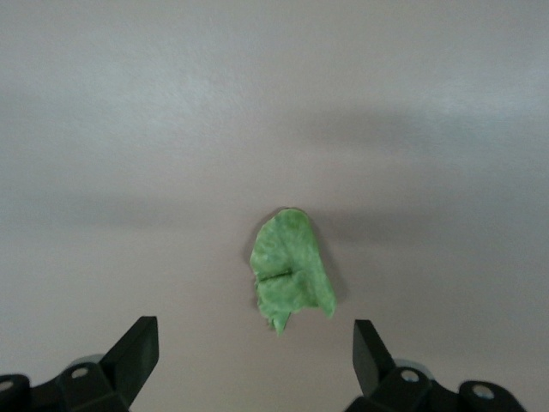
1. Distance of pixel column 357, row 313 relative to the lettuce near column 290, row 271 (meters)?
0.096m
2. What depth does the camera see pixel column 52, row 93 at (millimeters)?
318mm
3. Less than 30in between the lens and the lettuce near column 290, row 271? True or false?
true
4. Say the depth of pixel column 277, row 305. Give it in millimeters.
359mm
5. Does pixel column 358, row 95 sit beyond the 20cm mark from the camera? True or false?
true
